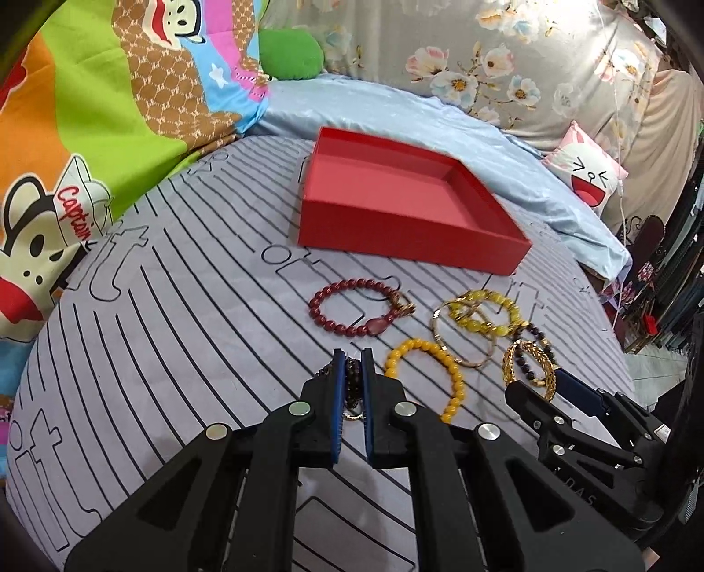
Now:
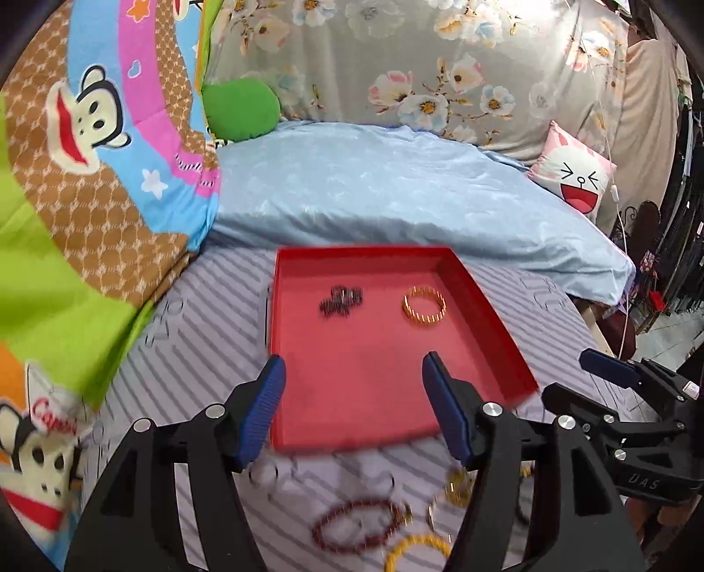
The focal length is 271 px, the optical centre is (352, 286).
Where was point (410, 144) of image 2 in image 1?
[437, 111]
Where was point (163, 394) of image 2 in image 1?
[197, 199]
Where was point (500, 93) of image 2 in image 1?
[528, 85]
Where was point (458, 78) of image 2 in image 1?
[490, 64]
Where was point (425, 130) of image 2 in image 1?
[453, 104]
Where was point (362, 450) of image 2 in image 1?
[374, 256]
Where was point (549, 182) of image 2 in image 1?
[561, 171]
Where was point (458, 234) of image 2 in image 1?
[469, 165]
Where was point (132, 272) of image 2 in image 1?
[189, 126]
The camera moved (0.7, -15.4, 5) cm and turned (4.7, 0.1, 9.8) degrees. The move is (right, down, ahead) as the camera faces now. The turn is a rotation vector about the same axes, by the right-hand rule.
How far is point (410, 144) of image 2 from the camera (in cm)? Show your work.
Same point in image 1: (437, 111)
Lens distortion: too large to triangulate
Depth: about 90.6 cm
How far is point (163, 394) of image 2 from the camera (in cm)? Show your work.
Same point in image 1: (197, 199)
Lens distortion: too large to triangulate
Depth: about 21.1 cm
